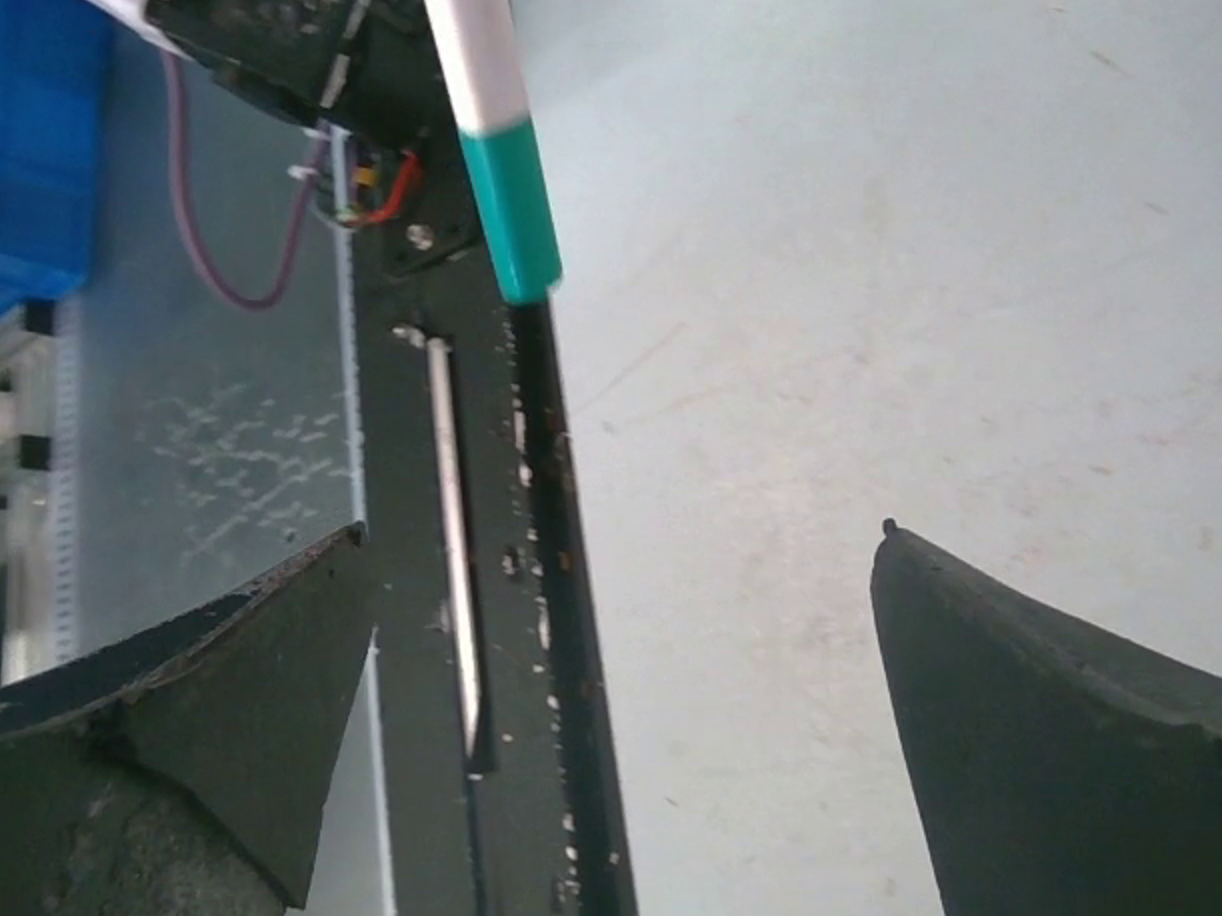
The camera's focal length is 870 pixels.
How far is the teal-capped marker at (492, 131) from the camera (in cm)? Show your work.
Real span ≈ 1.2 cm
Edges: (461, 140), (531, 122)
Span in the image = sqrt((531 - 461)^2 + (140 - 122)^2) = 72 px
Distance = focal length * real span / span in the image = 870 * 1.2 / 72 = 14.5 cm
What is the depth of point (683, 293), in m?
0.399
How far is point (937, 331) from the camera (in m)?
0.332
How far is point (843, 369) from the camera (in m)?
0.352
